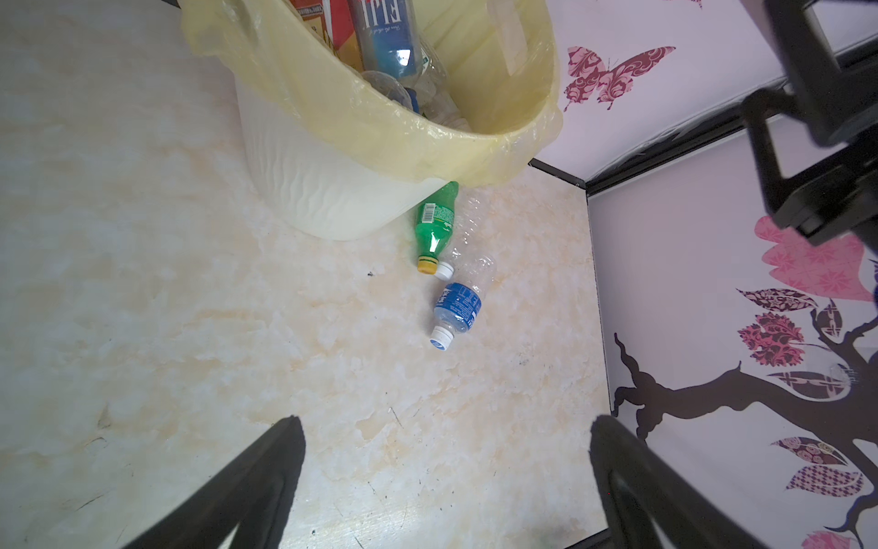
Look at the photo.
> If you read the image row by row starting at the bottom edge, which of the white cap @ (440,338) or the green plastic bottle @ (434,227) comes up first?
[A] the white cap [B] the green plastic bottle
[A]
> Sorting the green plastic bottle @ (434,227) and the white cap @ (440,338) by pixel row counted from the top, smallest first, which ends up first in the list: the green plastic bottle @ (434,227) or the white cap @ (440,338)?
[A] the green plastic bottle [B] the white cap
[A]
